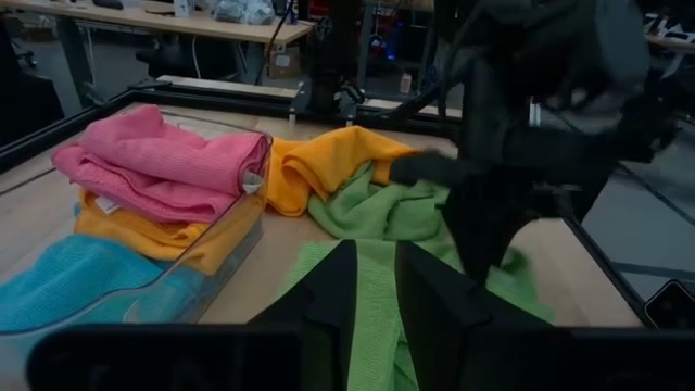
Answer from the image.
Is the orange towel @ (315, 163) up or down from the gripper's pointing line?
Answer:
Down.
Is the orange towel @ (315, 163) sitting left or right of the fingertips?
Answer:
Left.
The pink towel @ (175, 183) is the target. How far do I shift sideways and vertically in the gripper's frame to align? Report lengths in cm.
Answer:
Left by 16.1cm, down by 3.5cm.
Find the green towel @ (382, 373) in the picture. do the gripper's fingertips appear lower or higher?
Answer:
Higher.
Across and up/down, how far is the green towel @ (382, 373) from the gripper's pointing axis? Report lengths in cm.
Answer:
Right by 1.3cm, down by 14.7cm.
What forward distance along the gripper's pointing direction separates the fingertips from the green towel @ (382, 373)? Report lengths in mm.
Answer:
96mm.
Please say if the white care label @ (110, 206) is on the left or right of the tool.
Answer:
Left.
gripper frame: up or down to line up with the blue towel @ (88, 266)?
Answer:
Down.
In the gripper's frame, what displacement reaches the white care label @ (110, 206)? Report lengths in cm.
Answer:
Left by 21.5cm, down by 5.3cm, forward by 17.9cm.
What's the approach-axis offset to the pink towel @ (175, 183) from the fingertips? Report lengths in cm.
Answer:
19.1cm.
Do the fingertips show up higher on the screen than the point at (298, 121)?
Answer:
No.
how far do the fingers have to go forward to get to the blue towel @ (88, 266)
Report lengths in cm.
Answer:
12.8cm.
